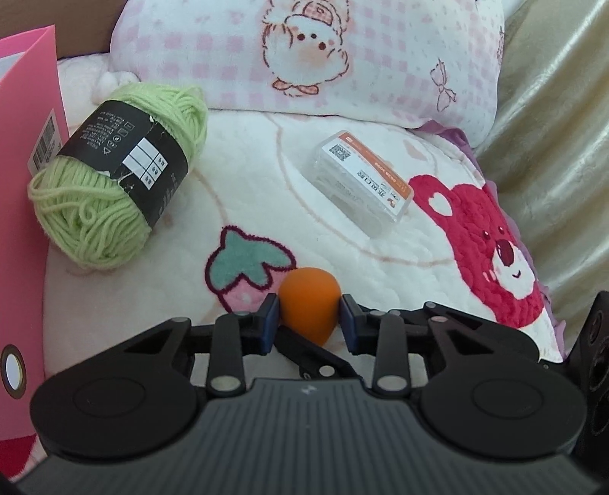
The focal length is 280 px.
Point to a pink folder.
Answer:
(27, 213)

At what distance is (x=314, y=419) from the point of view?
50mm

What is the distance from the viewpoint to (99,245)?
104 mm

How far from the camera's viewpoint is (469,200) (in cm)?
32.1

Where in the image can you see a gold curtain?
[563, 152]

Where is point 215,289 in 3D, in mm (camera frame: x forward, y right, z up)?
(161, -55, -32)

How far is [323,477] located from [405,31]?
402mm

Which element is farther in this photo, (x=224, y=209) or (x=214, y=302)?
(x=224, y=209)

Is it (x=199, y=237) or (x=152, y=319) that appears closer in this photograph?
(x=152, y=319)

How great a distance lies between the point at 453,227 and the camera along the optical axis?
0.28 m

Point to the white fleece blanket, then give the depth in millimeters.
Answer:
(247, 179), 212 millimeters

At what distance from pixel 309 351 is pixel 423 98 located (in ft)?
1.15

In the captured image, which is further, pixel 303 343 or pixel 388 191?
pixel 388 191

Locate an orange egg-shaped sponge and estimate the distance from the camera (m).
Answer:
(309, 301), 0.140 m

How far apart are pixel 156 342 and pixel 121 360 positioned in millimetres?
20

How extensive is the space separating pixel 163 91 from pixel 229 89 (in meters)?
0.11

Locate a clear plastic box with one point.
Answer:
[365, 179]

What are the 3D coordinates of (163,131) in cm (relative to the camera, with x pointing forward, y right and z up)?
(12.9, -7.5, 5.4)

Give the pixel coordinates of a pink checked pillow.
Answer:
[305, 57]

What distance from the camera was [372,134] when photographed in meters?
0.31

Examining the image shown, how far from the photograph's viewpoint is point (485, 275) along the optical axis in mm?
258

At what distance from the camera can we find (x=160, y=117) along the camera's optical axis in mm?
127

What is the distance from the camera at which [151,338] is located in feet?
0.26
